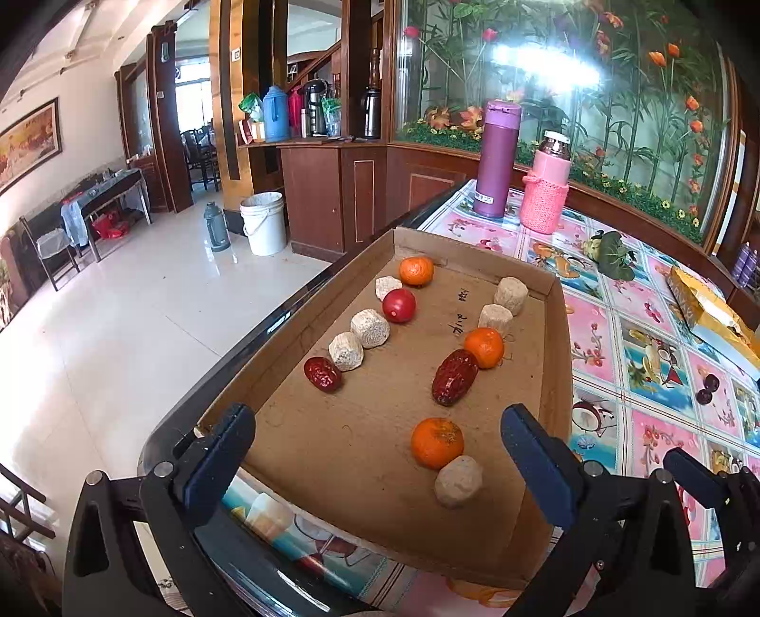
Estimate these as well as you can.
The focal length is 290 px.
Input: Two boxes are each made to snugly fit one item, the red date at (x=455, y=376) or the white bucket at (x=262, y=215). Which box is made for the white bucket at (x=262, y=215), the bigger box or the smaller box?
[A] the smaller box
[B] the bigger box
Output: [B] the bigger box
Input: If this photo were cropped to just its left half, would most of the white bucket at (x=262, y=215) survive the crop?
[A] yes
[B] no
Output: [A] yes
